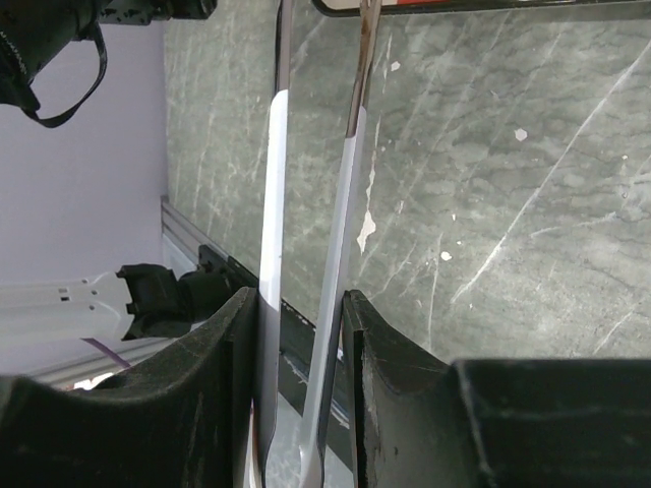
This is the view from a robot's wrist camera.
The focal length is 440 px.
Q: distance from camera to the spot at (482, 146)?
A: 27.5 cm.
Q: The spot at (190, 51) vs the spot at (592, 317): is the first one nearer the camera? Write 1 for yes and 0 for no.
A: 0
Q: Need depth of the spot at (431, 112) from the camera.
A: 30.1 cm.
Q: Please compute the straight-line distance between the spot at (190, 51) and the spot at (548, 82).
A: 51.5 cm.
Q: Straight-line distance, the spot at (563, 124) to the spot at (431, 112)?
A: 8.9 cm.
Q: distance from camera to the spot at (461, 54)?
A: 27.6 cm.
